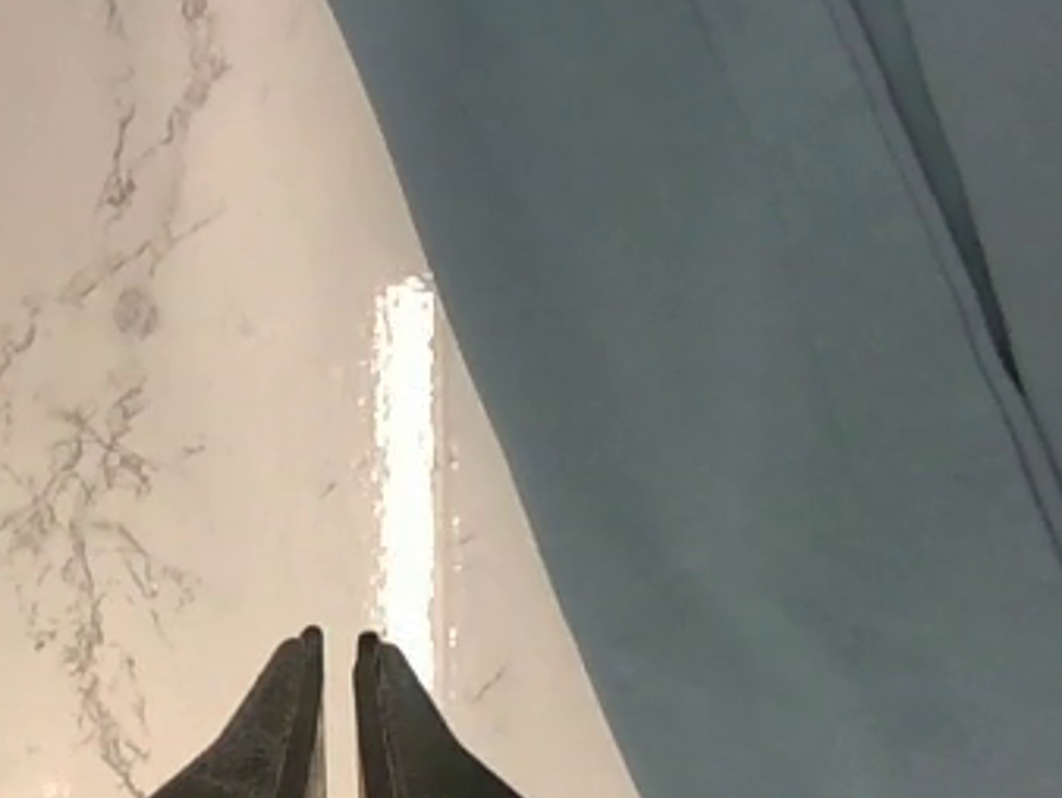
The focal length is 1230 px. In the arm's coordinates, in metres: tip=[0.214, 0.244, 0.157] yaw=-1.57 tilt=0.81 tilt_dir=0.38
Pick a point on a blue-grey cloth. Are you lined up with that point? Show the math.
Blue-grey cloth: at (871, 117)
Where the gripper would land if lowered vertically: (566, 516)
Error right in the picture ≈ 0.061 m
Error up in the picture ≈ 0.085 m
Picture right, in the arm's axes = (cos(yaw), sin(yaw)) = (cos(-1.57), sin(-1.57)) = (0.001, -1.000)
Picture up, in the arm's axes = (-sin(yaw), cos(yaw)) = (1.000, 0.001)
Move = error right · picture right + error up · picture up = 0.061 · (0.001, -1.000) + 0.085 · (1.000, 0.001) = (0.085, -0.061) m
New position = tip + move = (0.214, 0.244) + (0.085, -0.061) = (0.299, 0.183) m
Length of the move = √(0.085² + (-0.061)²) = 0.105 m
Lined up (within 0.02 m)? 0.105 ≥ 0.02, so no
